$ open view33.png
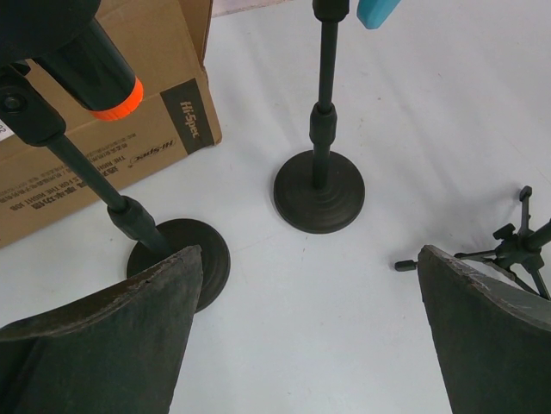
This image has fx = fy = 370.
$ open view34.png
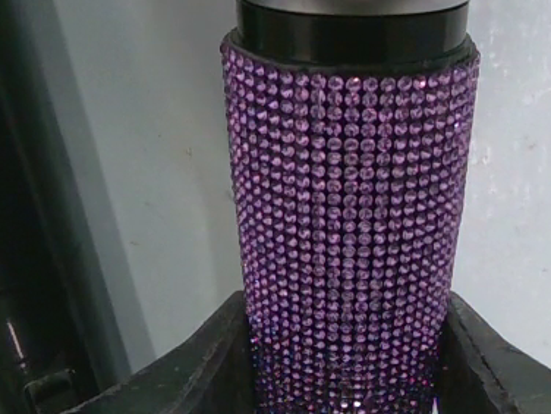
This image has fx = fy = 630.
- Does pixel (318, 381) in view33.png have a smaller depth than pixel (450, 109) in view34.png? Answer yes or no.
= no
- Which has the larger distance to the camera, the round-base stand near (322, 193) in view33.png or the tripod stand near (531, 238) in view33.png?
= round-base stand
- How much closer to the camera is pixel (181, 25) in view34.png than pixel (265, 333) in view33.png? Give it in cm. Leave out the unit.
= 23.7
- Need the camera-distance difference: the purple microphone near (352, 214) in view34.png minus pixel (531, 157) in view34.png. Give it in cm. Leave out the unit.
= -5.4
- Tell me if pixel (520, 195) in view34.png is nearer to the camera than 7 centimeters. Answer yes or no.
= no
